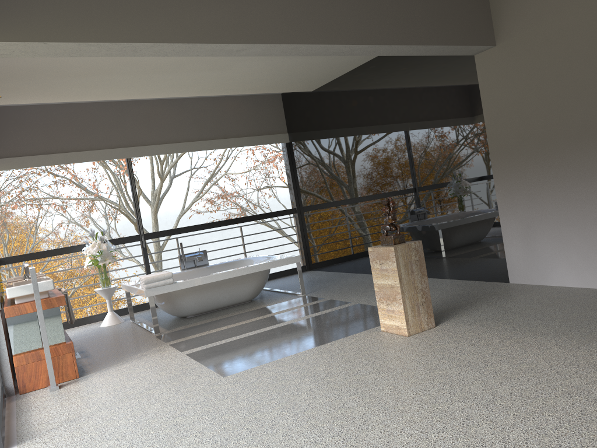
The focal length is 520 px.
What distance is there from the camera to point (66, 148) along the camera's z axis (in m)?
6.98

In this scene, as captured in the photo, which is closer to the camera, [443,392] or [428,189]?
[443,392]

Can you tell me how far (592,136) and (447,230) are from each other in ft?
6.31

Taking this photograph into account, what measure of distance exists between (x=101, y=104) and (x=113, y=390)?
4.65 meters

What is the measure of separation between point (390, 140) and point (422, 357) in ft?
11.7

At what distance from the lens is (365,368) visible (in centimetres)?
340

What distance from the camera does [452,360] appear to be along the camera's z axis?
3284 millimetres

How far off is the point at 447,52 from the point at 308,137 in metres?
3.47

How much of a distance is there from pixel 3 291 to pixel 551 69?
5766 mm

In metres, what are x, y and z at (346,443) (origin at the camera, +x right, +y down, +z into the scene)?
(0.22, 1.05, 2.42)

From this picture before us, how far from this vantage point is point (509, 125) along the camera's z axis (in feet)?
16.2

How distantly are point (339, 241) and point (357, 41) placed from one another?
408cm

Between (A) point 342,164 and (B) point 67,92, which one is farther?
(A) point 342,164

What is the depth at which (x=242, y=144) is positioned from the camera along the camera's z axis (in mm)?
8220

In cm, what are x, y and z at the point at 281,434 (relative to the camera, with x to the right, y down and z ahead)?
(-9, 109, 262)

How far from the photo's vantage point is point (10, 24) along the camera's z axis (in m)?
2.94

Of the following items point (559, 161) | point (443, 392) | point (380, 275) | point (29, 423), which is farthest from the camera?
point (559, 161)

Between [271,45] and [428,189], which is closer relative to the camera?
[271,45]

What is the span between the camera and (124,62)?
5.07m

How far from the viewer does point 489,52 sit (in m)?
5.00

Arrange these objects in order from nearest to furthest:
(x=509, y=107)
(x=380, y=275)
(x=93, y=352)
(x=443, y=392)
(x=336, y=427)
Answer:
(x=336, y=427), (x=443, y=392), (x=380, y=275), (x=509, y=107), (x=93, y=352)

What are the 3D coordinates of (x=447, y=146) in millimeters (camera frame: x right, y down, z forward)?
(1629, -788, 5655)

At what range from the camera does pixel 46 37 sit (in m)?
3.02
